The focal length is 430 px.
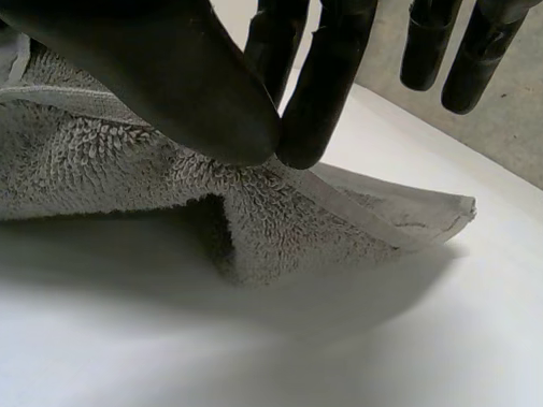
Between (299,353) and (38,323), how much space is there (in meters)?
0.11

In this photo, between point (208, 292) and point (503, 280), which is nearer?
point (208, 292)

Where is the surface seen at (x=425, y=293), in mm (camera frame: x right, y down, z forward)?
(97, 57, 263)

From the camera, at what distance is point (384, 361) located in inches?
7.98

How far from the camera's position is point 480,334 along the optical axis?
24.4 cm

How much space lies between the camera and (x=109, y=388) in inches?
6.00

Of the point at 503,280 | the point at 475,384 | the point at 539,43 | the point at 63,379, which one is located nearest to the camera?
the point at 63,379

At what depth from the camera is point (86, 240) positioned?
216mm

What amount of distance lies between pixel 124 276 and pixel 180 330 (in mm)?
40

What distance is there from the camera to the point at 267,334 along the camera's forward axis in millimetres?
195

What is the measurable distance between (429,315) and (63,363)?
0.626 feet

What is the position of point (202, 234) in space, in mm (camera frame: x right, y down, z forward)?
(-39, 18, 244)

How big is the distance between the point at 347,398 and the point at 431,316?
93mm

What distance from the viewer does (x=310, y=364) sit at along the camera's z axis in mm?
187

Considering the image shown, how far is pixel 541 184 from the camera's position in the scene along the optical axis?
61.9 cm

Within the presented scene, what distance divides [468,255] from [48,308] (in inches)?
11.52

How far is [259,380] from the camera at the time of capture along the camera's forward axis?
0.566 ft

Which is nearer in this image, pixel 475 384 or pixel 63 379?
pixel 63 379

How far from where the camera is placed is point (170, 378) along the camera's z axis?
162 mm

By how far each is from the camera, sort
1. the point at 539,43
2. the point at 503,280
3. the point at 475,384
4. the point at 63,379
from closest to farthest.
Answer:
the point at 63,379 → the point at 475,384 → the point at 503,280 → the point at 539,43

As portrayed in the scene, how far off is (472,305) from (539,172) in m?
0.47

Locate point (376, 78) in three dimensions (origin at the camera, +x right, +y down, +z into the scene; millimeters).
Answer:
(227, -269, 899)

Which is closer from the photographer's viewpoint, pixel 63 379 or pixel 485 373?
pixel 63 379
